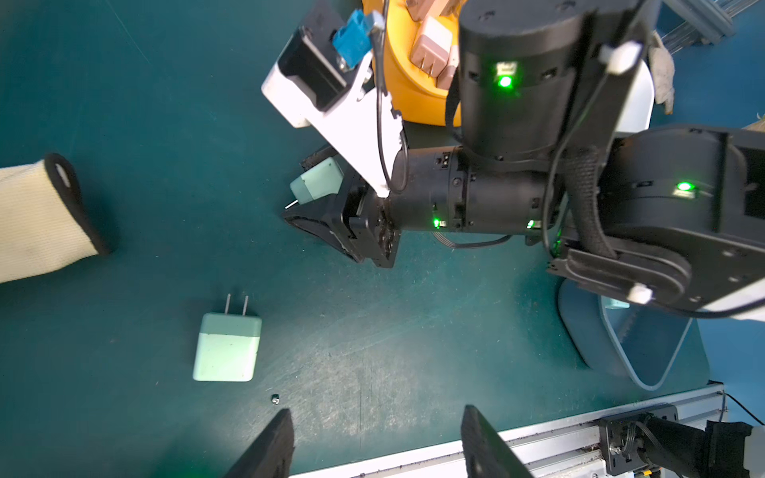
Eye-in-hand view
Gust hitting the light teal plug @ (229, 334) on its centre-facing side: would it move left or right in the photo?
Left

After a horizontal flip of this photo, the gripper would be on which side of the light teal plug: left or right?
Left

